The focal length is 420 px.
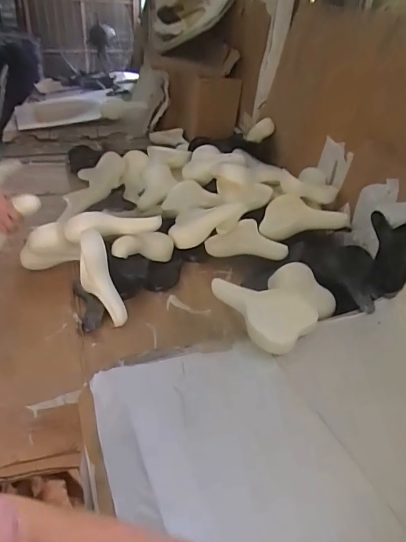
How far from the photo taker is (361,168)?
1.333 metres

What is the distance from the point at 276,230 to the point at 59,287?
68.5 centimetres

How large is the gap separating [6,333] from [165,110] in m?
1.606

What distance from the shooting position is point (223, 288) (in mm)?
1039

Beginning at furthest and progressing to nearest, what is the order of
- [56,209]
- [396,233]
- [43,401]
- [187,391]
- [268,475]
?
[56,209] → [396,233] → [43,401] → [187,391] → [268,475]

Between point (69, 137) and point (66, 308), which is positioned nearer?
point (66, 308)

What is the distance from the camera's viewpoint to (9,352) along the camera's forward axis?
1.010m

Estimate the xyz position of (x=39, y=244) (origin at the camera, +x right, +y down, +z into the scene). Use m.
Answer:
(-0.444, -0.073, 1.154)

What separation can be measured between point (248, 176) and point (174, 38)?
1159 mm

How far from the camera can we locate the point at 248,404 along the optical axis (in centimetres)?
78.0

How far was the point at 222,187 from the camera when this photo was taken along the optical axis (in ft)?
4.845

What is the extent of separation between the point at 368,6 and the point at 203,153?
73.3 centimetres

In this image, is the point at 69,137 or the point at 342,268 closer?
the point at 342,268

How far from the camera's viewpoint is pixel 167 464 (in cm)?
70.0

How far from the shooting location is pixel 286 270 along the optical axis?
1128 mm

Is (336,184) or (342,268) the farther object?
(336,184)

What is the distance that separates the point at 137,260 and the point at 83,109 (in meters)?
1.379

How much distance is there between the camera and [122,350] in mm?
1040

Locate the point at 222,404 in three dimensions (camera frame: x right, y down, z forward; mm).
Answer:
(36, 246, 785)

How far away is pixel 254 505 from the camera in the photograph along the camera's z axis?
671 millimetres

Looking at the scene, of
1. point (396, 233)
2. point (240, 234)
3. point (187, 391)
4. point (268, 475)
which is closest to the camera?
point (268, 475)

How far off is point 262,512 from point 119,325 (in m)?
0.582

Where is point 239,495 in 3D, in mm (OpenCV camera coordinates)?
(59, 357, 678)
